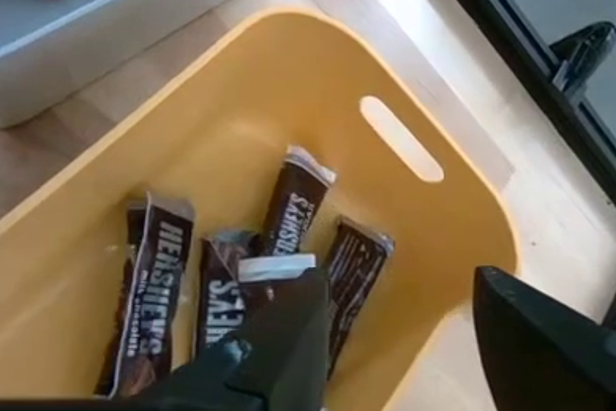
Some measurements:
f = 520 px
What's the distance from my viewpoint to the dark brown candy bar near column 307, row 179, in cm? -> Its depth is about 24.1cm.
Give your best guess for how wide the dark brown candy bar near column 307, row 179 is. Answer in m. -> The dark brown candy bar near column 307, row 179: about 0.021m.
